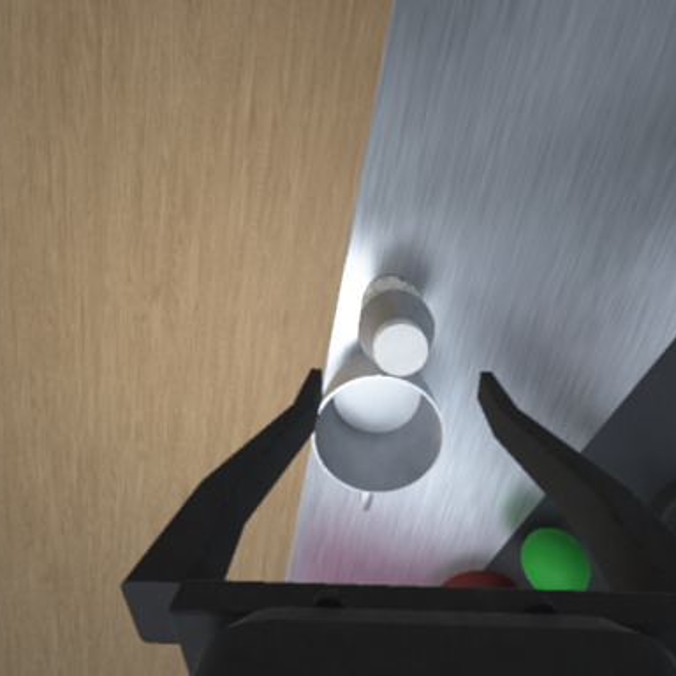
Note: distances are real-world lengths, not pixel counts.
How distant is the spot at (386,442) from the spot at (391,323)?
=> 17.7 centimeters
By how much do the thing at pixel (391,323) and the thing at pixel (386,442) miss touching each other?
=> 1.0 centimeters
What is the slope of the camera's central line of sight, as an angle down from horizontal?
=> 73 degrees
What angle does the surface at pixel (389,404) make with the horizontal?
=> 0 degrees
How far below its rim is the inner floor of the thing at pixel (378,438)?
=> 7.8 centimeters
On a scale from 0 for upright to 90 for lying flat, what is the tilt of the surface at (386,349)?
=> 89 degrees
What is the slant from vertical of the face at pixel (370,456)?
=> 5 degrees
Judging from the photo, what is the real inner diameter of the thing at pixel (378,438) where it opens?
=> 9.5 centimeters
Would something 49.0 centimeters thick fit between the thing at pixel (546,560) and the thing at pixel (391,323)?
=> no
